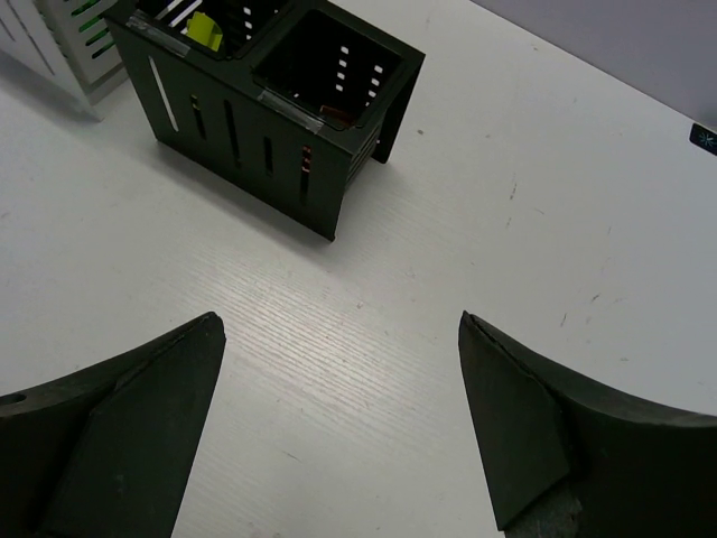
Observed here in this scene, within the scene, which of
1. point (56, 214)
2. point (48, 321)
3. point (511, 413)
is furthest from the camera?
point (56, 214)

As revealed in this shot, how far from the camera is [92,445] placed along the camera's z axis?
0.251 ft

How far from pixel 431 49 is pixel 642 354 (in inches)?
15.13

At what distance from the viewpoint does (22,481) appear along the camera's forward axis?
6.1cm

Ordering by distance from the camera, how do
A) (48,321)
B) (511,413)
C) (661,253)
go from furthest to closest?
(661,253) > (48,321) > (511,413)

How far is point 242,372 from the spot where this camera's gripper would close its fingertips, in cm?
21.5

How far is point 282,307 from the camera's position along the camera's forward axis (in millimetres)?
362

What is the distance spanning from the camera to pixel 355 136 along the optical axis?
0.903ft

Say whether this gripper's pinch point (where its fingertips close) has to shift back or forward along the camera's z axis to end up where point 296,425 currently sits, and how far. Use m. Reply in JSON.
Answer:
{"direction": "forward", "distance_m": 0.182}

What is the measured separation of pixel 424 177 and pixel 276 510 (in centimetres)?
31.4

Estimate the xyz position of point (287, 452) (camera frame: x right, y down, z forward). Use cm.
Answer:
(-5.3, 13.1, 32.4)

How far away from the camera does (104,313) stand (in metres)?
0.34

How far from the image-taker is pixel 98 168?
0.38 meters

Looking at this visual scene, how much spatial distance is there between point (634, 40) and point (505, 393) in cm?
54.7

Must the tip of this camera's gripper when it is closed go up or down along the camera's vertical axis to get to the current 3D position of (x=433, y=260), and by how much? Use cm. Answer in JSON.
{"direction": "up", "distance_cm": 3.0}

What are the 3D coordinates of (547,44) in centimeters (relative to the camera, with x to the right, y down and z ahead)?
(22.8, -27.9, 52.5)

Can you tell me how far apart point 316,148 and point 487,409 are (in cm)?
21.2

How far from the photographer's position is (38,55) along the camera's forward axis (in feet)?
1.16

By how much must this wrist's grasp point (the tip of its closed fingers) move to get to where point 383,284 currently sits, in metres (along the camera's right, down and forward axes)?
(0.028, -0.009, 0.234)

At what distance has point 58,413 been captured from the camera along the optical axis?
6.9 cm

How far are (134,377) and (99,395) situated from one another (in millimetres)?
11

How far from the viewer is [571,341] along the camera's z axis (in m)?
0.39

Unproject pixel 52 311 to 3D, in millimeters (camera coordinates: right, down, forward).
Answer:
(-235, 27, 333)

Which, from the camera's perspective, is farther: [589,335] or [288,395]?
[589,335]

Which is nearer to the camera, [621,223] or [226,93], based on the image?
[226,93]

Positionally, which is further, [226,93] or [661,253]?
[661,253]

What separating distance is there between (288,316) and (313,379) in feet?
0.18
